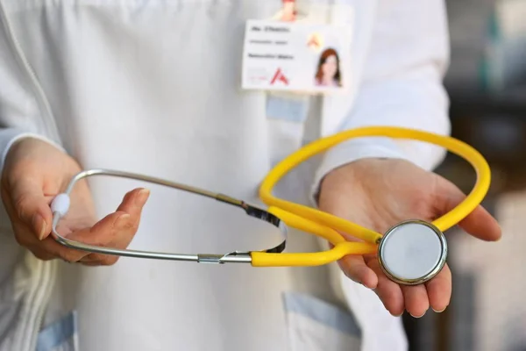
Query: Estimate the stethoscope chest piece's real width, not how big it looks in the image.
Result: 0.045 m
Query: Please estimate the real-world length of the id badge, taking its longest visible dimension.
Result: 0.082 m
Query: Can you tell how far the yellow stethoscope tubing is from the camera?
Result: 0.721 m
